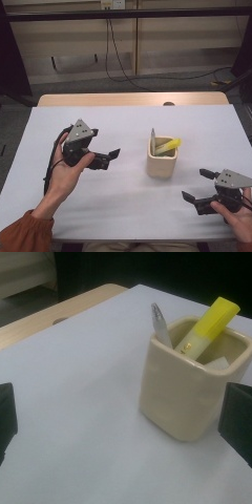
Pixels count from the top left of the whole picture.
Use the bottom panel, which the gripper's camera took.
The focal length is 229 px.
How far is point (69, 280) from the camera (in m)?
1.495
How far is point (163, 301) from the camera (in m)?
0.517
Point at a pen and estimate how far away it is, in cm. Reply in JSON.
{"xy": [160, 323], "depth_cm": 20.6}
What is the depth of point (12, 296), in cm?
202.3
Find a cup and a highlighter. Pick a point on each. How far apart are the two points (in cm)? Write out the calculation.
Cup: at (192, 394), depth: about 20.2 cm
Highlighter: at (208, 326), depth: about 22.4 cm
Difference across the image: about 7.0 cm
Depth difference = 22.4 - 20.2 = 2.2 cm
Distance = sqrt(difference across the image^2 + depth difference^2) = sqrt(7.0^2 + 2.2^2) = 7.3 cm
